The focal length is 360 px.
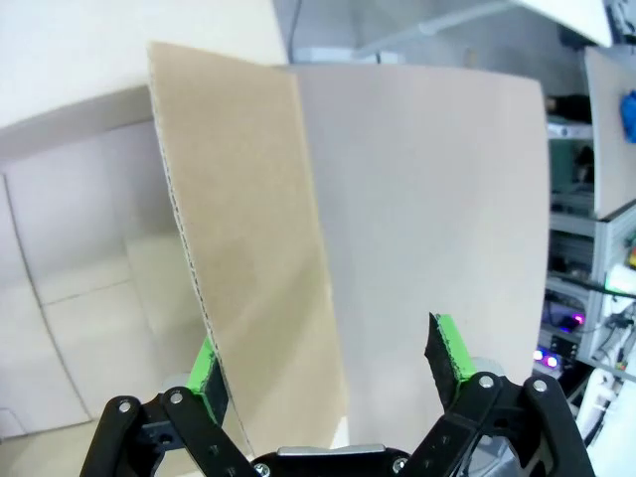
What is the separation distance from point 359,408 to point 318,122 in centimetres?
33.2

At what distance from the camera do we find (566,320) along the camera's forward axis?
1.51 metres

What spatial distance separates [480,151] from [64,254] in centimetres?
46.6

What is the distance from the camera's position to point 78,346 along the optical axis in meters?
0.26

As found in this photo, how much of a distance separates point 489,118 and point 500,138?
35 mm

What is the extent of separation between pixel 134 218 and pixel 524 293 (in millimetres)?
559

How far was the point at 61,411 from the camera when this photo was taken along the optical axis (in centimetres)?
25.8

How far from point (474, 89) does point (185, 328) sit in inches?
16.76

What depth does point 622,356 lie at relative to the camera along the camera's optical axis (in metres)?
1.26

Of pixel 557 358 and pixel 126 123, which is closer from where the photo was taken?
pixel 126 123

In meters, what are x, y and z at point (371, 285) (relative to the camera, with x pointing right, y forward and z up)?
(0.056, 0.383, -0.040)

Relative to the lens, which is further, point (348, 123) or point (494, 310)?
point (494, 310)

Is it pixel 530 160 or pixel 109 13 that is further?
pixel 530 160

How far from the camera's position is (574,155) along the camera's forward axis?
1.67 meters

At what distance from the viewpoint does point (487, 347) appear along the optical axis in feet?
1.67

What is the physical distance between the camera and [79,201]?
24.3 centimetres

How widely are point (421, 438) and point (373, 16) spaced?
1383 mm

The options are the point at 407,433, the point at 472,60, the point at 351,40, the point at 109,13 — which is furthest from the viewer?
the point at 472,60

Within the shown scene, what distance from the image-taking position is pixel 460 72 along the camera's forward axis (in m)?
0.38

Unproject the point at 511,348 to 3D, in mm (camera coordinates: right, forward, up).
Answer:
(330, 544, -172)

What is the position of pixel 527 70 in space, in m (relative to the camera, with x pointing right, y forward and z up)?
(1.188, 1.646, 1.012)

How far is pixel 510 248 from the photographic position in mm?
483

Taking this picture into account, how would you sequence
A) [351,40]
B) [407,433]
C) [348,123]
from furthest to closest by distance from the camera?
[351,40], [407,433], [348,123]
